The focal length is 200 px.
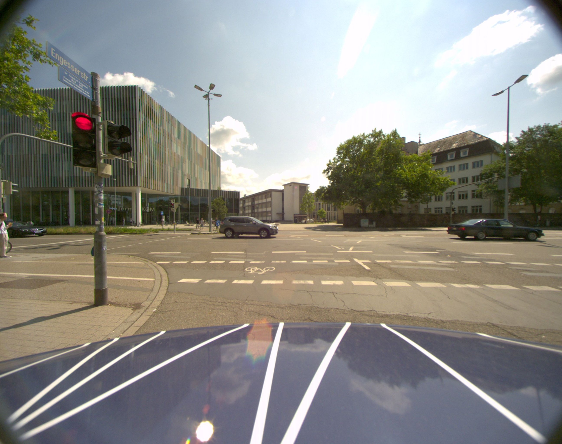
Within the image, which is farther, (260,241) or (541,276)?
(260,241)

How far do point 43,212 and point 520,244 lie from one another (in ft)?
255

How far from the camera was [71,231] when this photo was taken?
19.8 m

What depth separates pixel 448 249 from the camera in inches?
441

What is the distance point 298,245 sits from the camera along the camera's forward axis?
12.3 metres

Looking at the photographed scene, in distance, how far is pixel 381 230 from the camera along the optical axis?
30504mm

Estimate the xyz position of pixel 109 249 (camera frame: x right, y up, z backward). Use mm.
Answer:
(-9991, -1446, -11433)

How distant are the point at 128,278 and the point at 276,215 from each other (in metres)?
61.6

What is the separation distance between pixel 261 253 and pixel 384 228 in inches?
1160

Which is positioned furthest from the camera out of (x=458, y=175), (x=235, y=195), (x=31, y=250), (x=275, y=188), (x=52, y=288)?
(x=275, y=188)

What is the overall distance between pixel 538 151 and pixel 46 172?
296 feet

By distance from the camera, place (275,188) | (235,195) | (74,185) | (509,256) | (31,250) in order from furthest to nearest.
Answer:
(275,188)
(235,195)
(74,185)
(31,250)
(509,256)

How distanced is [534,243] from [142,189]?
5809cm

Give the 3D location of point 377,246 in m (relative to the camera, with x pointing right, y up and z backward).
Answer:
(5.92, -1.37, -12.23)

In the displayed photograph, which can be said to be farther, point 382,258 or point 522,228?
point 522,228

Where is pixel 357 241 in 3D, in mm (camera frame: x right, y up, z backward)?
(5465, -1262, -14266)

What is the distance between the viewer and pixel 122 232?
766 inches

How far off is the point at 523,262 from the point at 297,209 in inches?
2203

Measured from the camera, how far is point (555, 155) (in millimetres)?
30529

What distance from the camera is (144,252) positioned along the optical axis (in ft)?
34.0

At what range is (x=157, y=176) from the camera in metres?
45.0

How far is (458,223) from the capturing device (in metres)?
32.7

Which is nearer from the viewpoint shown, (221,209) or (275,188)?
(221,209)
